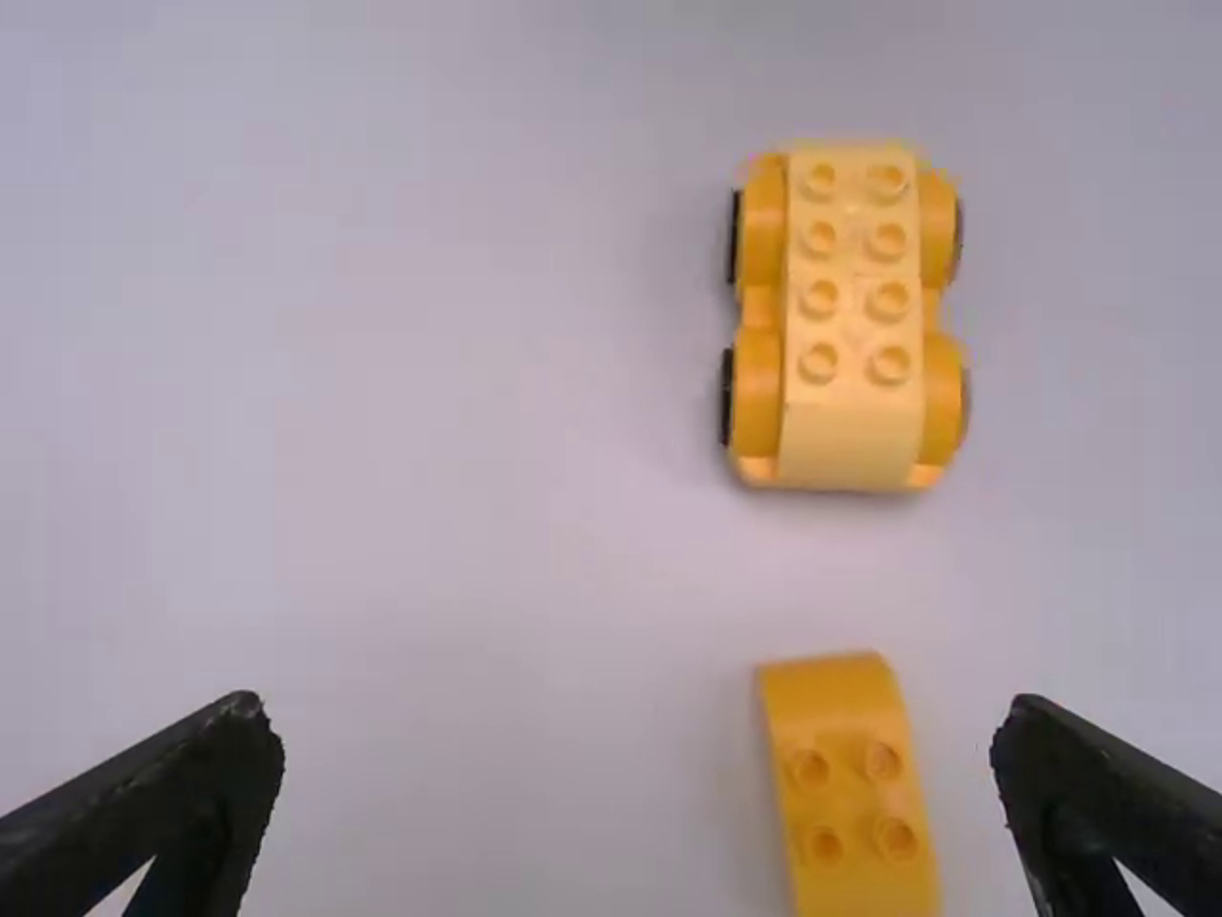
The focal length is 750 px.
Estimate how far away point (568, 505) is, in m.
0.214
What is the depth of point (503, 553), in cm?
21.2
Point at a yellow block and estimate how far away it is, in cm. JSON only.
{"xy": [860, 845], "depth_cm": 16.5}
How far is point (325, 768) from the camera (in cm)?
20.2
